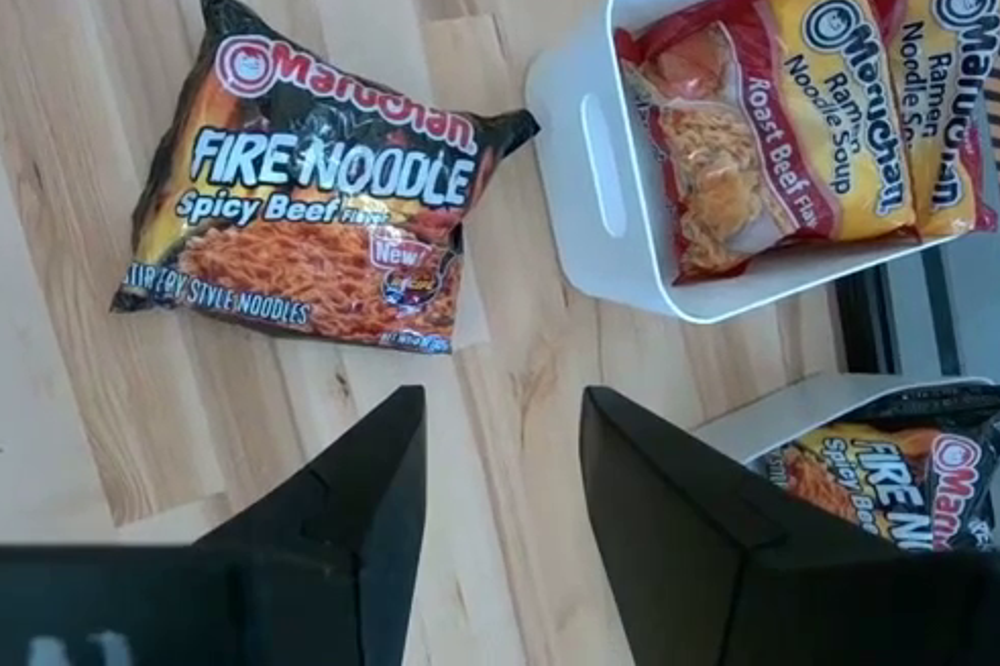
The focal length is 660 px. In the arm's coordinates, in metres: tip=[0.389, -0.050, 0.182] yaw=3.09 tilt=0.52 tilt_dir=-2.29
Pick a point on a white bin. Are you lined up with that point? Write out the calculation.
White bin: pixel (601, 157)
Spot straight below the gripper: (320, 362)
Gap right in the picture ~ 0.102 m
Gap up in the picture ~ 0.084 m
Picture right, in the arm's axes = (cos(yaw), sin(yaw)) = (cos(3.09), sin(3.09)) = (-0.999, 0.052)
Picture up, in the arm's axes = (-sin(yaw), cos(yaw)) = (-0.052, -0.999)
Move = gap right * picture right + gap up * picture up = 0.102 * (-0.999, 0.052) + 0.084 * (-0.052, -0.999) = (-0.106, -0.079) m
Goal = tip + move = (0.389, -0.050) + (-0.106, -0.079) = (0.283, -0.129) m
Length of the move = sqrt((-0.106)**2 + (-0.079)**2) = 0.132 m
Lined up (within 0.02 m)? 0.132 >= 0.02, so no
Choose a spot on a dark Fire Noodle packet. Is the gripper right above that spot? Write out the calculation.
Dark Fire Noodle packet: pixel (318, 174)
Spot straight below the gripper: (320, 362)
Gap right in the picture ~ -0.011 m
Gap up in the picture ~ 0.070 m
Picture right, in the arm's axes = (cos(yaw), sin(yaw)) = (cos(3.09), sin(3.09)) = (-0.999, 0.052)
Picture up, in the arm's axes = (-sin(yaw), cos(yaw)) = (-0.052, -0.999)
Move = gap right * picture right + gap up * picture up = -0.011 * (-0.999, 0.052) + 0.070 * (-0.052, -0.999) = (0.007, -0.071) m
Goal = tip + move = (0.389, -0.050) + (0.007, -0.071) = (0.396, -0.121) m
Length of the move = sqrt(0.007**2 + (-0.071)**2) = 0.071 m
Lined up (within 0.02 m)? 0.071 >= 0.02, so no
